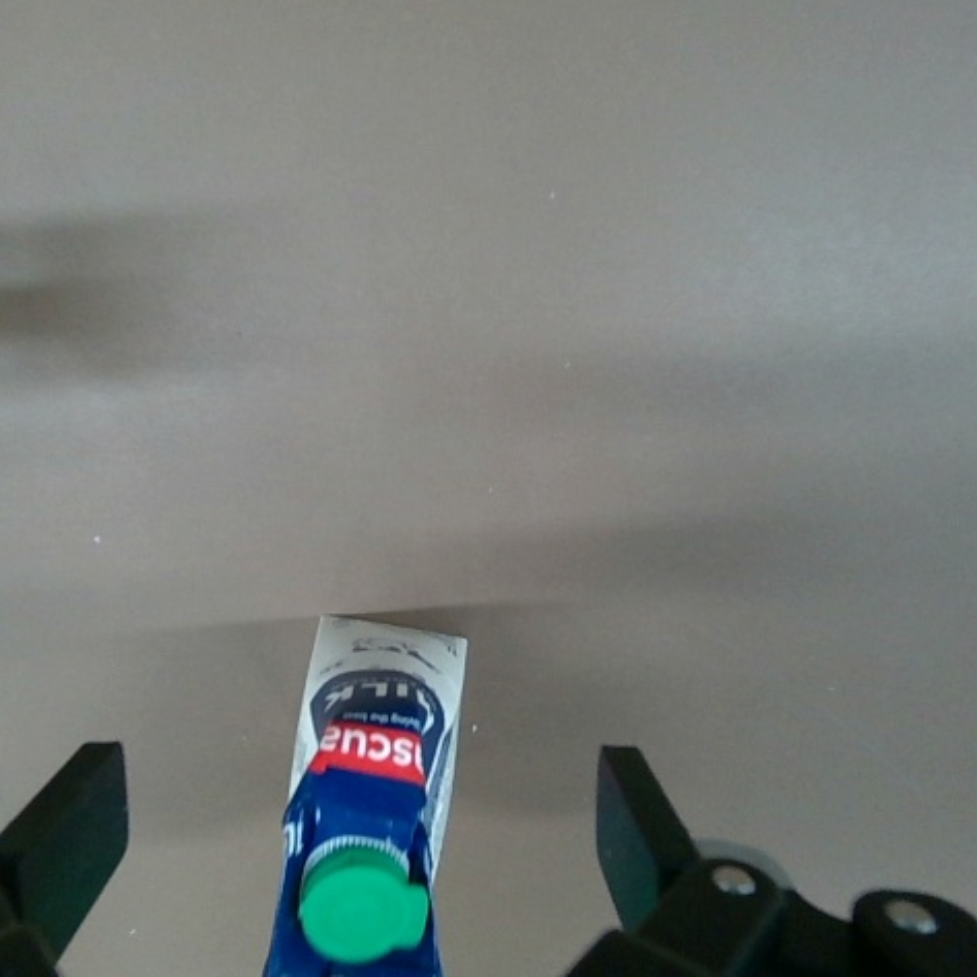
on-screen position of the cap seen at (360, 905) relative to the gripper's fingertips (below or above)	below
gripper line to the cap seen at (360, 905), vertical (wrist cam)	down: 5.9 cm
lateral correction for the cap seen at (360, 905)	left: 0.4 cm
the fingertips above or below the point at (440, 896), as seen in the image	above
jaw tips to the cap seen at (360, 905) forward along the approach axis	5.3 cm
